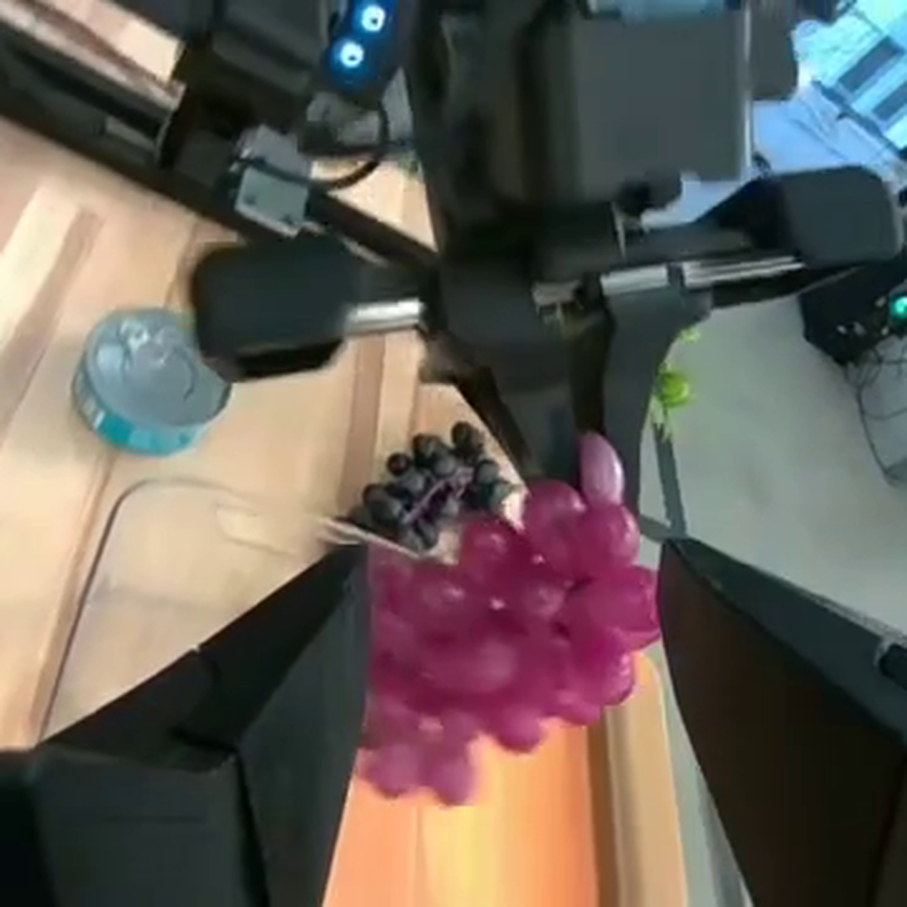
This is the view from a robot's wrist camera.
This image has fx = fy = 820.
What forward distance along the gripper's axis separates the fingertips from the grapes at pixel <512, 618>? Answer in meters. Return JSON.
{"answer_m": 0.076}
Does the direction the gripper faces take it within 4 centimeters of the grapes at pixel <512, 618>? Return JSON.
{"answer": false}
